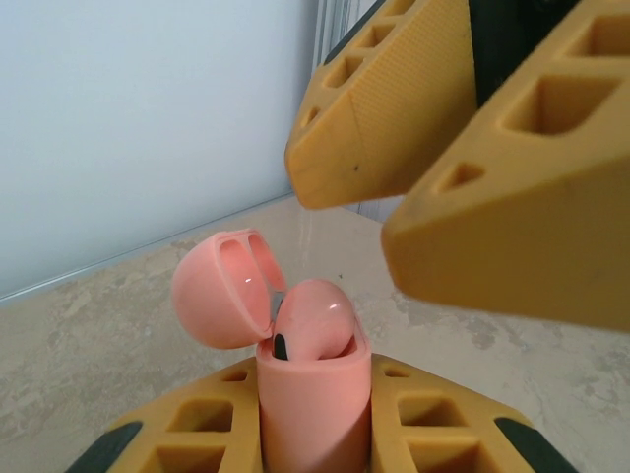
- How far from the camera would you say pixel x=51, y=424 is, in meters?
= 0.335
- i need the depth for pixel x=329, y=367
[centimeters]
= 6.1
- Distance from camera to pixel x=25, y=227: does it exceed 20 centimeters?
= Yes.
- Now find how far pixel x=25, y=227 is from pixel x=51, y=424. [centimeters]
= 32.2
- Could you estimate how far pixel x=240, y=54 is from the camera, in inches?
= 28.0
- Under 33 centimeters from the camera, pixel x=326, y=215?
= No.
